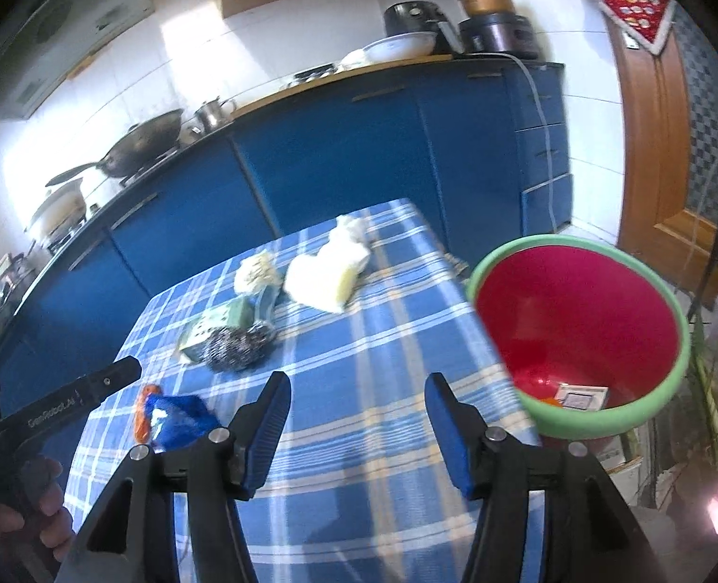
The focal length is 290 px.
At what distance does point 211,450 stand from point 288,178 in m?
0.662

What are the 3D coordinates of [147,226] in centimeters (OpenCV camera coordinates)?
(-50.2, -16.0, 54.7)

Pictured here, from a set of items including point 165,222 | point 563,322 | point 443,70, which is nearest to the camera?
point 563,322

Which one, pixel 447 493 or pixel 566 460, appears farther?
pixel 447 493

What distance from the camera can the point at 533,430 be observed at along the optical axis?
132mm

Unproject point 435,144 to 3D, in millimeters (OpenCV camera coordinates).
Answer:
(215, -418, 725)

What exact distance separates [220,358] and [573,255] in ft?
1.340

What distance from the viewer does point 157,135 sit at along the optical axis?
594mm

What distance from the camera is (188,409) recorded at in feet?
0.643

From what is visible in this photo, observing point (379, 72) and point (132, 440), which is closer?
point (132, 440)

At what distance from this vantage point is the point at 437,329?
22.0 cm

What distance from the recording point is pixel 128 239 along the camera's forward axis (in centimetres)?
53.6

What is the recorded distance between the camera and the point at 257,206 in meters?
0.643

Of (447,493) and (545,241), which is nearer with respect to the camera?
(447,493)

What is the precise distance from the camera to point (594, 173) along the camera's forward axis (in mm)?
870

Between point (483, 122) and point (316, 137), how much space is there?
0.532m

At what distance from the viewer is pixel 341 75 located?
52.3 cm

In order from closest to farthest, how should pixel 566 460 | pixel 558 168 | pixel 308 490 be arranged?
pixel 566 460
pixel 308 490
pixel 558 168

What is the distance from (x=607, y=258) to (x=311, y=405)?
361mm

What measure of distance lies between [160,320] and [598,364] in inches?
28.12

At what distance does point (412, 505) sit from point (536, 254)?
307mm

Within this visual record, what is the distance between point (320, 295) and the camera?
0.287 m

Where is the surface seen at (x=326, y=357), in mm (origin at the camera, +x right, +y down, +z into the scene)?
(-27, 55, 237)
